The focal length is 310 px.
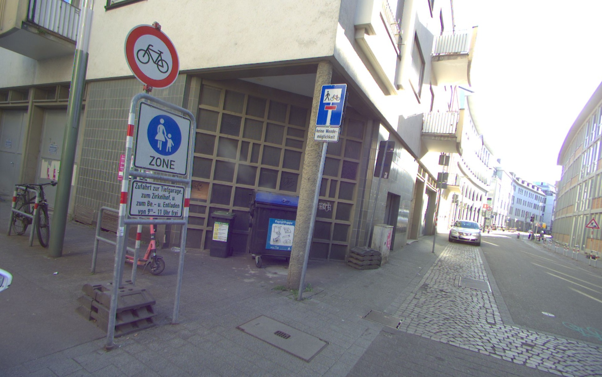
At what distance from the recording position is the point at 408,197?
1219 cm

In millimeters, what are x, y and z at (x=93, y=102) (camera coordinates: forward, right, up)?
(8183, -5519, 2387)

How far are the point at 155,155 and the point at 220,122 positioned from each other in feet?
13.6

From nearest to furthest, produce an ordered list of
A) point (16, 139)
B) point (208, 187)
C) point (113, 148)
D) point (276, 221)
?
1. point (276, 221)
2. point (208, 187)
3. point (113, 148)
4. point (16, 139)

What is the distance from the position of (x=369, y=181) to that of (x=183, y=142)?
555cm

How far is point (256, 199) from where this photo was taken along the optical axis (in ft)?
19.6

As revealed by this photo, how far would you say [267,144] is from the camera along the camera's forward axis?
279 inches

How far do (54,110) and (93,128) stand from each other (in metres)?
3.35

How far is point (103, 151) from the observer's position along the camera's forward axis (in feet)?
25.8

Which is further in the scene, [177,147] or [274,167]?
[274,167]

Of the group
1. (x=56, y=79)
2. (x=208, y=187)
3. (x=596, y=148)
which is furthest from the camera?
(x=596, y=148)

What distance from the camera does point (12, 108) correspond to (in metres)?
11.1

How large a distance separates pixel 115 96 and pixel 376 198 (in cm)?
692

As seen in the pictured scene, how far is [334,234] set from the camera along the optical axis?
25.3ft

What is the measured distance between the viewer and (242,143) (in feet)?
23.0

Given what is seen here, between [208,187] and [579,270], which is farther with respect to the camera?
[579,270]

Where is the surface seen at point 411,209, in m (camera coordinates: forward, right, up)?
(13.39, 4.74, -0.53)

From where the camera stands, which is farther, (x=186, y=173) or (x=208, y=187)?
(x=208, y=187)

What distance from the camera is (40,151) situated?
10400 mm

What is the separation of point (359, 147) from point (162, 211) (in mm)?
5729

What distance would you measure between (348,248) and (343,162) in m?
2.08

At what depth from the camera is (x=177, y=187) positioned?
10.2 ft

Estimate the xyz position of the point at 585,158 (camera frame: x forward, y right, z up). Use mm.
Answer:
(32485, 29698, 3903)
